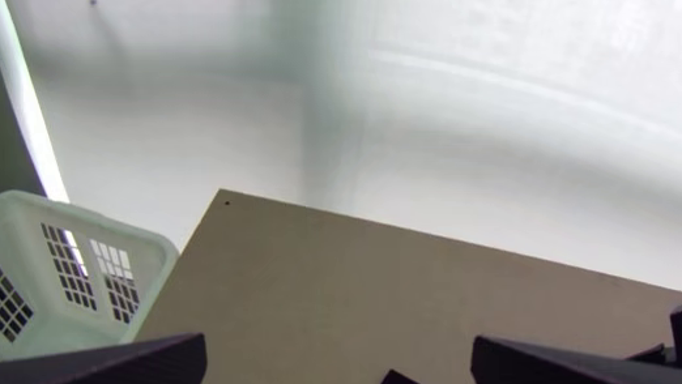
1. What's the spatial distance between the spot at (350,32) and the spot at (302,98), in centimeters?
The distance is about 12.2 centimetres.
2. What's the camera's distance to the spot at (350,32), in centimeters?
Its depth is about 54.1 centimetres.
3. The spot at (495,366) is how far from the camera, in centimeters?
About 9.3 centimetres.
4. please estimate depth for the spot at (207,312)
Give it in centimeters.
Roughly 49.6 centimetres from the viewpoint.
